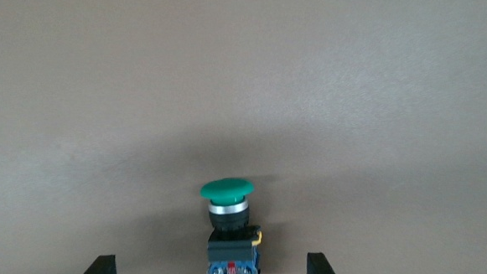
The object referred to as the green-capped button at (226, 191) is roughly 38 mm long.
